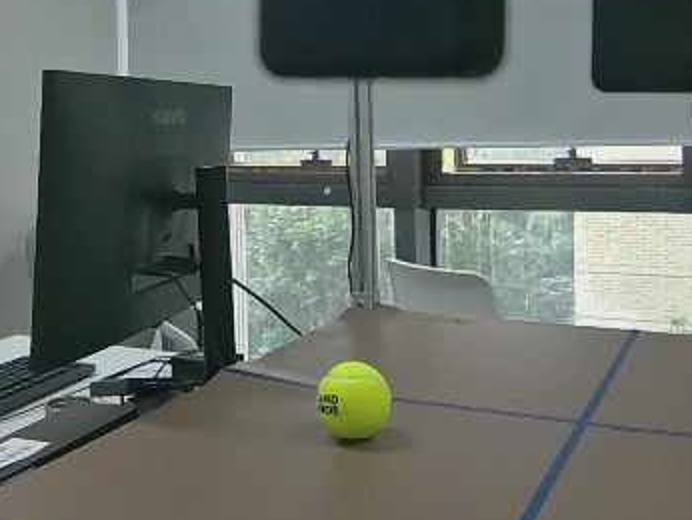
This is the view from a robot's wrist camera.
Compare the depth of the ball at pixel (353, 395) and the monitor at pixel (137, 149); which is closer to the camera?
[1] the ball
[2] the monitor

[1]

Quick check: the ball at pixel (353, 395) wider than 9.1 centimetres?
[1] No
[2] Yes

[1]

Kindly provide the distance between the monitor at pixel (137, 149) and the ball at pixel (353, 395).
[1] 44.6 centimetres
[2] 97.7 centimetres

[1]

